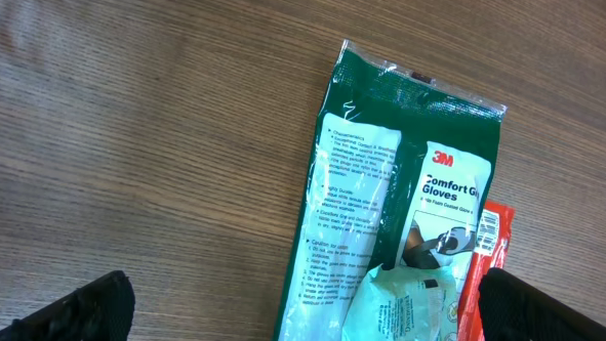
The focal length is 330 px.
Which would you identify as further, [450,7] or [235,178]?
[450,7]

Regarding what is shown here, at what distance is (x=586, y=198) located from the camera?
0.886 feet

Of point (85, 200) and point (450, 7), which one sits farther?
point (450, 7)

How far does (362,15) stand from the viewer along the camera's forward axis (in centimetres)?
21.8

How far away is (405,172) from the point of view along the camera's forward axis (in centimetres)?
21.1

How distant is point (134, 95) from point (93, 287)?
0.440ft

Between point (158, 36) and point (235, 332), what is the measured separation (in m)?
0.179

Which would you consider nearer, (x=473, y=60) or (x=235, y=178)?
(x=235, y=178)

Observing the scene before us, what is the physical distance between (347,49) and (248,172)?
99 millimetres

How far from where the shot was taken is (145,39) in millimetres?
186

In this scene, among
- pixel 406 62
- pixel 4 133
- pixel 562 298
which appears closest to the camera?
pixel 4 133

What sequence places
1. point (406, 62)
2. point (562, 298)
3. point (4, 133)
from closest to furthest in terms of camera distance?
point (4, 133) → point (406, 62) → point (562, 298)

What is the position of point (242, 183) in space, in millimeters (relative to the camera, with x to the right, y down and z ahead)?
(-36, 8, 201)

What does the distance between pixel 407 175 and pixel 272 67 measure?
10.9 cm

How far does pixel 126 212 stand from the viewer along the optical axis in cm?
18.5

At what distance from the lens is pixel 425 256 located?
21.7 centimetres

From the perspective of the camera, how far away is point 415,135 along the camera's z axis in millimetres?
213

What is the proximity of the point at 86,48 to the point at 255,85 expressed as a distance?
0.301 feet

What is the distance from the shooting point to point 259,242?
20.4cm

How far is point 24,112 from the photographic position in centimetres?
17.3

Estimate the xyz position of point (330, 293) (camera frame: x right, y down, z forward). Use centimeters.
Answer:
(1.6, 7.3, 19.7)

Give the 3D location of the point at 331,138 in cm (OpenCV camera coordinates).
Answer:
(1.7, -1.9, 20.1)
